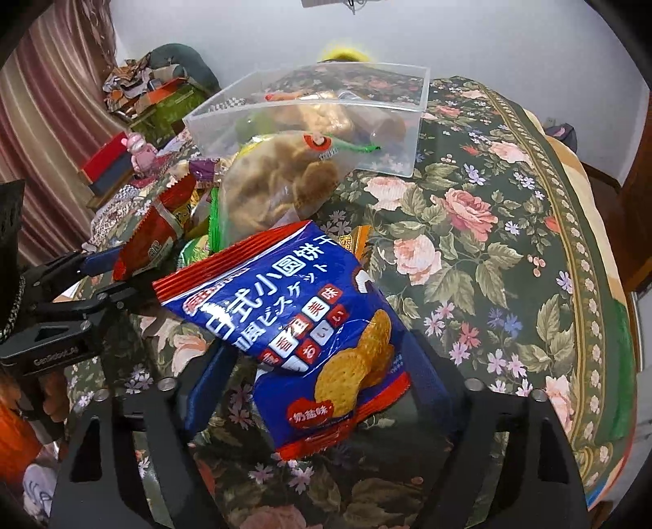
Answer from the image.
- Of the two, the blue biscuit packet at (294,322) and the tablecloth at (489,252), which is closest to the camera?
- The blue biscuit packet.
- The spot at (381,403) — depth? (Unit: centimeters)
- About 9.4 centimeters.
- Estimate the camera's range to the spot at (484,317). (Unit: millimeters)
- About 126 millimeters.
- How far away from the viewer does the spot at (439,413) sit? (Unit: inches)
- About 2.5 inches.
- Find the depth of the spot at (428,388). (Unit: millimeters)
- About 73 millimeters.
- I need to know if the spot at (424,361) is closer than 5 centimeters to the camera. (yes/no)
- No.
